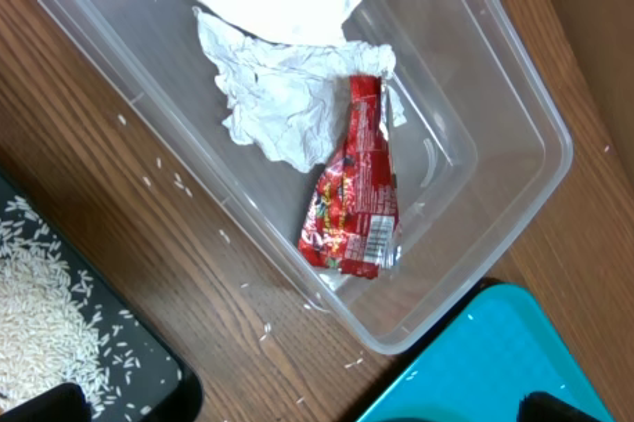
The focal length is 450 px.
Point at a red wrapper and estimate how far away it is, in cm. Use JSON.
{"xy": [350, 223], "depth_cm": 31.4}
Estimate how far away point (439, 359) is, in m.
0.38
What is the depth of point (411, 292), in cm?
28.1
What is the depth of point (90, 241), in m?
0.28
